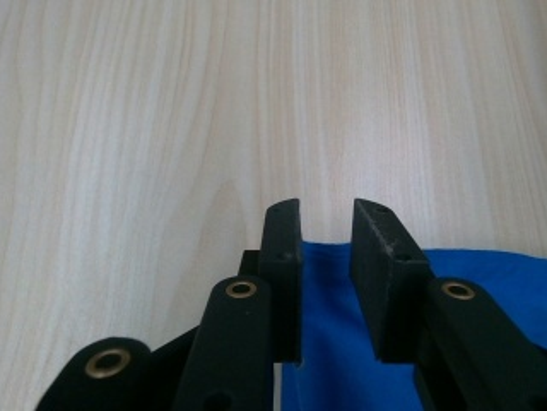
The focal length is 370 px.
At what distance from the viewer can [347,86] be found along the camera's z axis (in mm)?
203

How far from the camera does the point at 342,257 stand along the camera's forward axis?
16.6 cm

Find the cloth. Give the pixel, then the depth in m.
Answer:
(529, 290), 0.162 m

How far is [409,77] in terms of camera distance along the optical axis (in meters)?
0.204

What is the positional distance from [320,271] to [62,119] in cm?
15.4

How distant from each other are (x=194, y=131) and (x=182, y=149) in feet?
0.040

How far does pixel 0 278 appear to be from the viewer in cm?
17.0

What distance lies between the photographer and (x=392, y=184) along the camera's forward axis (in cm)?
18.3

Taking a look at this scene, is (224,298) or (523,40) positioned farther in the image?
(523,40)

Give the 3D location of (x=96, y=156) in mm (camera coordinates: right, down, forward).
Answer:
(-88, -24, 190)

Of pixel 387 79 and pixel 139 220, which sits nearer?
pixel 139 220

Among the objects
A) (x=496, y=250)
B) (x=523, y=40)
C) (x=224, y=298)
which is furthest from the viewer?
(x=523, y=40)

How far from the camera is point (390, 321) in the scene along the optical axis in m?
0.077

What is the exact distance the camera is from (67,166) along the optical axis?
18.9 cm

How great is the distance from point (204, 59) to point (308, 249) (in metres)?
0.123

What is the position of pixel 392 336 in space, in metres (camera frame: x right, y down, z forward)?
(0.026, 0.028, 0.078)

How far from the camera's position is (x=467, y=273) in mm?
165

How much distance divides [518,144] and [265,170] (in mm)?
135
